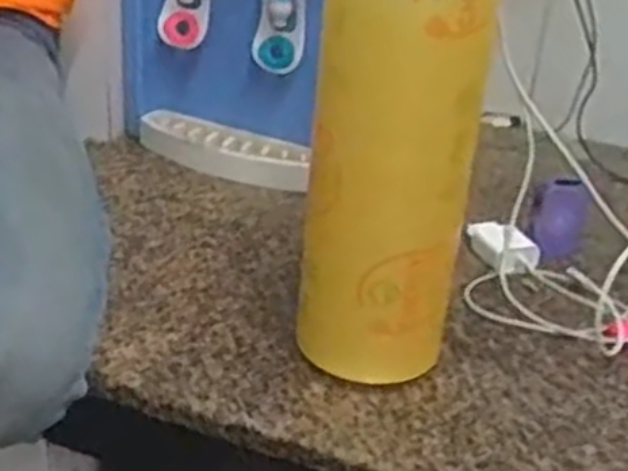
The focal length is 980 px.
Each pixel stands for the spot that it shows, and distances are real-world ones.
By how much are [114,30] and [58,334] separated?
1.544 ft

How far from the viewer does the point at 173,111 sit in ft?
3.362

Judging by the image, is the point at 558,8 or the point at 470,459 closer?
the point at 470,459

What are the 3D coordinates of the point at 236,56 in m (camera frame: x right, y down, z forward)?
(-0.075, -0.173, 0.944)

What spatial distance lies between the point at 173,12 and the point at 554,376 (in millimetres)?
489

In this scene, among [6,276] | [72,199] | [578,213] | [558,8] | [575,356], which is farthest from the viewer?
[558,8]

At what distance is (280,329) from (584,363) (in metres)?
0.238

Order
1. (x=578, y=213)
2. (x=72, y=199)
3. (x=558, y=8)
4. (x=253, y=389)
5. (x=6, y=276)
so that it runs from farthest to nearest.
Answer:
1. (x=558, y=8)
2. (x=578, y=213)
3. (x=253, y=389)
4. (x=72, y=199)
5. (x=6, y=276)

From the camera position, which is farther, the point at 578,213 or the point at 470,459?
the point at 578,213

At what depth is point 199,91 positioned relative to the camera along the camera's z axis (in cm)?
99.8

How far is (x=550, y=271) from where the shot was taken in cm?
86.7

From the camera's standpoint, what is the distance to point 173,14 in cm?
94.5

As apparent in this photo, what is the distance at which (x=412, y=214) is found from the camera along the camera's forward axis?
0.657m

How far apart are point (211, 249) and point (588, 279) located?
0.329 meters

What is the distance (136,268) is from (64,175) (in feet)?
0.636

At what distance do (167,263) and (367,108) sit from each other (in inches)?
11.72

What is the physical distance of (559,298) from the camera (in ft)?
2.762

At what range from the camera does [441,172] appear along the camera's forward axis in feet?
2.099

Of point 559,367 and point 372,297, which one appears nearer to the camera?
point 372,297

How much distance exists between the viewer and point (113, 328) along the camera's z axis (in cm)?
76.2

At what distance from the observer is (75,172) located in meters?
0.679

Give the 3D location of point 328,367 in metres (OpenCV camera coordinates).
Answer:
(0.010, 0.098, 0.732)

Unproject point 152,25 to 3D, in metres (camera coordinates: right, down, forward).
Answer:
(-0.159, -0.207, 0.959)
